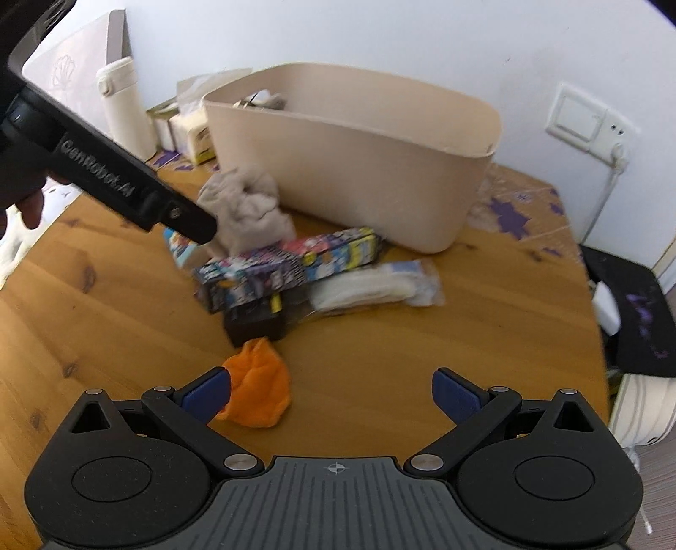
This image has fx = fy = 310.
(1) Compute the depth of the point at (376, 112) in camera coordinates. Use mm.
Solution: Roughly 338 millimetres
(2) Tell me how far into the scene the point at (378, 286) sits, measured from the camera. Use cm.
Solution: Roughly 24.0 centimetres
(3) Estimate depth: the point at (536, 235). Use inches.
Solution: Roughly 12.7 inches
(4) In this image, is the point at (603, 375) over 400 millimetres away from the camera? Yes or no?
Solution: No
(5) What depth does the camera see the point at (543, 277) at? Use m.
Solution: Roughly 0.280 metres
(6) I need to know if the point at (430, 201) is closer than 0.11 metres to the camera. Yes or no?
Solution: No
